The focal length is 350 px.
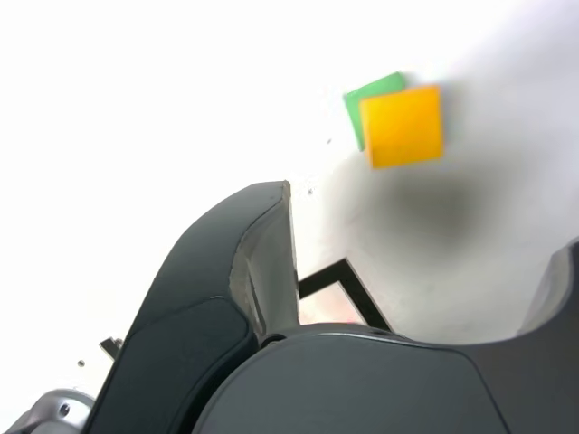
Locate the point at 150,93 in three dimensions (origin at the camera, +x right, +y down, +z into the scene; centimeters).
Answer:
(-11.1, -10.1, 28.5)

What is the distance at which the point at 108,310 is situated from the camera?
0.371 m

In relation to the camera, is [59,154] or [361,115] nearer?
[361,115]

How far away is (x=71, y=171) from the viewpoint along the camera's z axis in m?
0.318

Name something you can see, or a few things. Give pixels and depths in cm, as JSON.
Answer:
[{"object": "yellow cube", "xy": [403, 126], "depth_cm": 21.5}, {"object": "green cube", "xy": [356, 104], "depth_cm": 23.3}]

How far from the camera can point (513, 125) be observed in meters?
0.260

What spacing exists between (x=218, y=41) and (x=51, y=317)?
341mm

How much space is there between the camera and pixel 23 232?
34.8 centimetres

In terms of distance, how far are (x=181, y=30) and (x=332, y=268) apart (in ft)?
0.757

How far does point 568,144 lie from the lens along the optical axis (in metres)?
0.260

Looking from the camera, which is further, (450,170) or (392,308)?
(392,308)

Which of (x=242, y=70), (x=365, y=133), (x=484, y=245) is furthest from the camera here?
(x=484, y=245)

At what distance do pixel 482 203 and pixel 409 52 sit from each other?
132 millimetres

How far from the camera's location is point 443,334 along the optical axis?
331 mm

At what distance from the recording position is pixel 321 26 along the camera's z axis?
253 millimetres

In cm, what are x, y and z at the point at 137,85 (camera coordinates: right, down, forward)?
(-12.0, -10.7, 28.4)

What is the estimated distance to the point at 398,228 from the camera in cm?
30.0

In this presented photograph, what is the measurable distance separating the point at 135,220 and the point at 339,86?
0.711 ft
